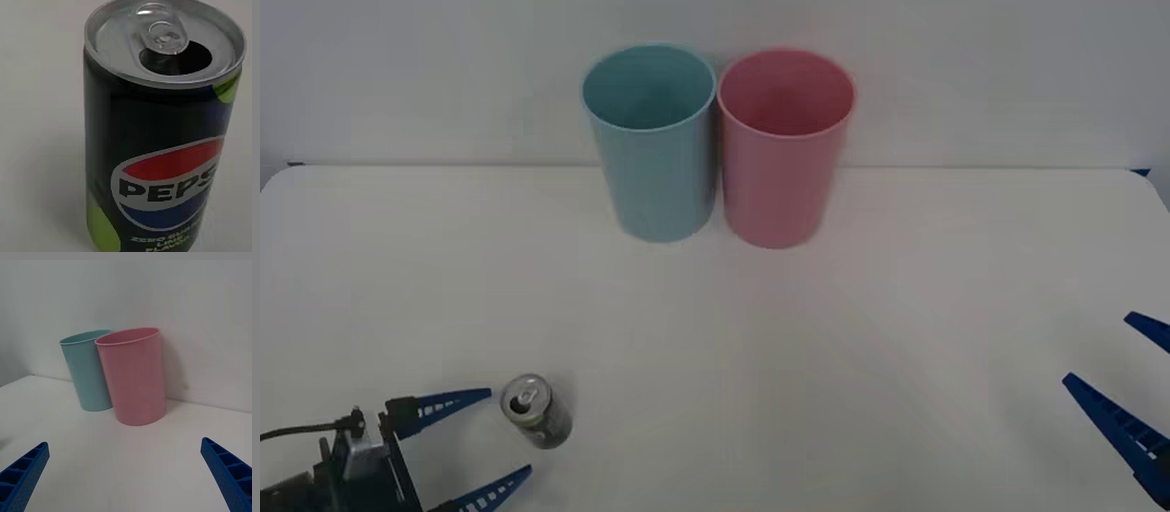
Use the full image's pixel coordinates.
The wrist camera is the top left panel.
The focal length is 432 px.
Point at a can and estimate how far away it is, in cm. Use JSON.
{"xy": [164, 133], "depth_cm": 13.0}
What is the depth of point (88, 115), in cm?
14.5
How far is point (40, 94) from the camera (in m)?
0.261
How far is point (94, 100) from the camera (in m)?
0.135
